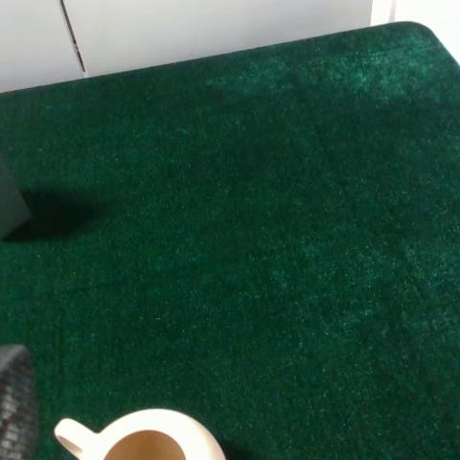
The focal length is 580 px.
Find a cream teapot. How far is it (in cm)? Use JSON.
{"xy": [143, 442], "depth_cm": 33.2}
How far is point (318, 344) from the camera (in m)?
0.414
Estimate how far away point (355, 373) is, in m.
0.398
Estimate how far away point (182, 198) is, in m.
0.520
